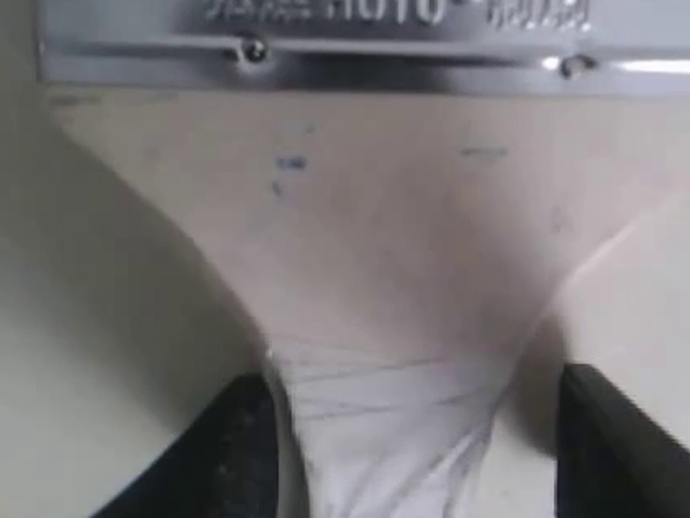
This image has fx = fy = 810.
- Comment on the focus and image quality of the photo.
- The photo is soft and blurry, with little fine detail.
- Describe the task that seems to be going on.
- The gripper seems to be grasping or holding what looks like a paintbrush by its handle.
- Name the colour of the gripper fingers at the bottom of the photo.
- Black
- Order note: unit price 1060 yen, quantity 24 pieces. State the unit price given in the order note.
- The unit price is 1060 yen.
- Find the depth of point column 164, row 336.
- 126 mm
